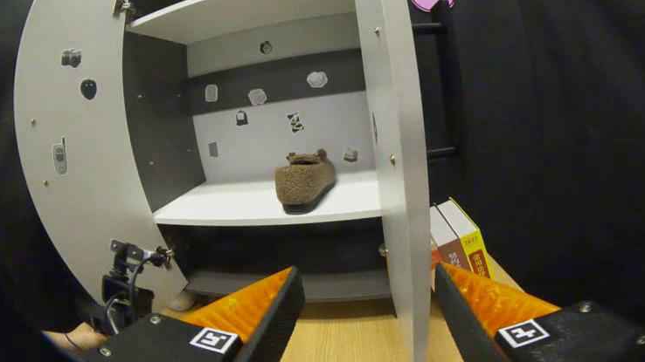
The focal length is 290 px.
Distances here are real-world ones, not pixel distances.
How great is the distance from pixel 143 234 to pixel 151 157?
207mm

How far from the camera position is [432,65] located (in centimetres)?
78.7

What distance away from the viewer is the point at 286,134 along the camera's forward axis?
2.471ft

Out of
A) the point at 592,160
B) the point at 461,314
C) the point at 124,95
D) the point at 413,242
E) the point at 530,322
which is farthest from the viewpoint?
the point at 592,160

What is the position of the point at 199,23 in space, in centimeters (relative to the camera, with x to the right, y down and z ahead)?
(-32.2, -41.3, 53.9)

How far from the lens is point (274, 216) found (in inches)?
20.39

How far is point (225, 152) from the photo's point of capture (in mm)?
793

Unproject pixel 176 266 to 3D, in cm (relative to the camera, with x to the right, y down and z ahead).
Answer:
(-36.1, 24.8, 59.4)

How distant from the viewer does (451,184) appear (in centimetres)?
89.8

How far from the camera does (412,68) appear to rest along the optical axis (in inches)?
5.50

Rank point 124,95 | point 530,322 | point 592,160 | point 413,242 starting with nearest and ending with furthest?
1. point 530,322
2. point 413,242
3. point 124,95
4. point 592,160

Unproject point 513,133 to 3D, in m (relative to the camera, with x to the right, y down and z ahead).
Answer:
(0.666, -0.171, 0.806)

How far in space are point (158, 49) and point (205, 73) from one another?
17.9cm

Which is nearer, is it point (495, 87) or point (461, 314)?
point (461, 314)

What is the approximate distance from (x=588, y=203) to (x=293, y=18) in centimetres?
115.9

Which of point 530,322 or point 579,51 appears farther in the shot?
point 579,51

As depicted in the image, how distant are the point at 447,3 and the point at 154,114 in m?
1.00

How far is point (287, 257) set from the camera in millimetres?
712

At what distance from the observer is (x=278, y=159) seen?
0.78 metres

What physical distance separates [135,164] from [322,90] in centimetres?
51.2

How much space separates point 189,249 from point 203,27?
65.1 centimetres

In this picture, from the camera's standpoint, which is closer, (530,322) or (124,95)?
(530,322)

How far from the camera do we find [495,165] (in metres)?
0.85
